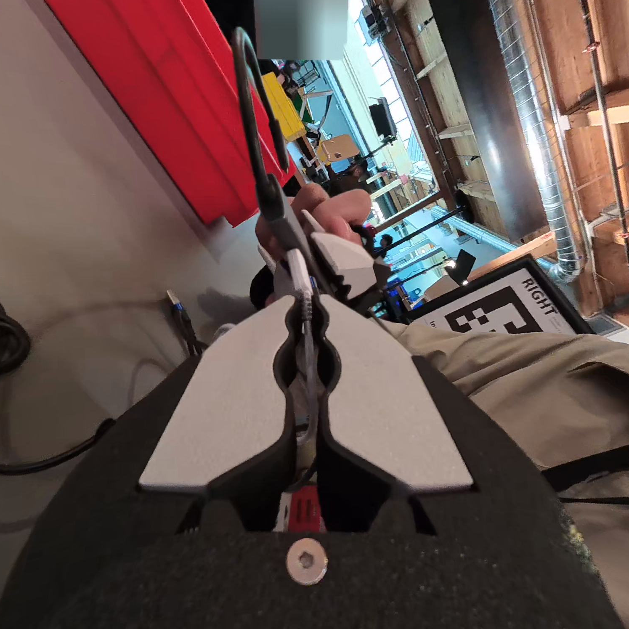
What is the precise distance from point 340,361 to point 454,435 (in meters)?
0.033

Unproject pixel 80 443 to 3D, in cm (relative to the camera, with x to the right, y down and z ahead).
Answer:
(-10.3, 5.7, 14.5)

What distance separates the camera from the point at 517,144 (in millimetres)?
3944

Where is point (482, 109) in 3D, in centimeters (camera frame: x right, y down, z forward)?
(185.4, -225.4, 384.0)

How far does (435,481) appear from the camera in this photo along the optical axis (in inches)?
2.47

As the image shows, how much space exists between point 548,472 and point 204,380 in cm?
37.5

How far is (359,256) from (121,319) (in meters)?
0.147

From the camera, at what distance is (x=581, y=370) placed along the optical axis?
394 millimetres

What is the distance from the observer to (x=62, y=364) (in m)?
0.156

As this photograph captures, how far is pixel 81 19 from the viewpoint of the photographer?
301 mm

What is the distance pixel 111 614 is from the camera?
0.042 metres

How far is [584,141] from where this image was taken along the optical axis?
367.7 cm

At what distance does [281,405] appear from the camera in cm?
7.9

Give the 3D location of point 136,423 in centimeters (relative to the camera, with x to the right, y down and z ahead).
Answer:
(-3.9, 2.4, 7.4)

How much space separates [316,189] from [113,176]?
0.521ft

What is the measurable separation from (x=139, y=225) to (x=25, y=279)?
11.8cm

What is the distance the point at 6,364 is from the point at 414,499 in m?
0.155

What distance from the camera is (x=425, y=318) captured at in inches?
31.56
